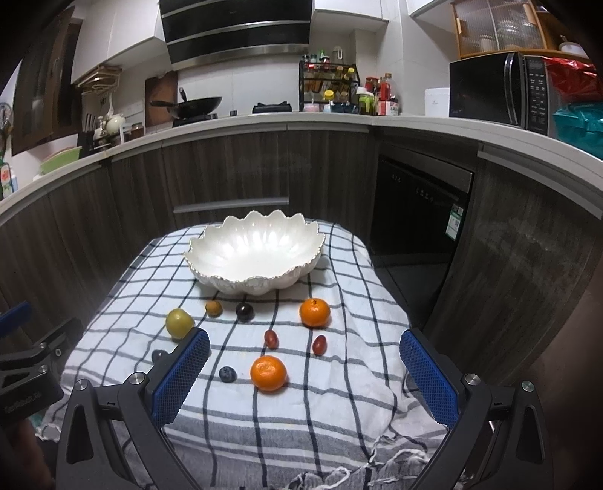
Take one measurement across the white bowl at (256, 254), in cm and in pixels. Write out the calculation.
Actual span ~ 27.0 cm
Edges: (189, 267), (324, 237)
Span in the image = sqrt((324 - 189)**2 + (267 - 237)**2) = 138 px
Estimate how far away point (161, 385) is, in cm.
6.1
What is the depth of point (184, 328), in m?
0.297
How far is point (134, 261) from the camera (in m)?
0.485
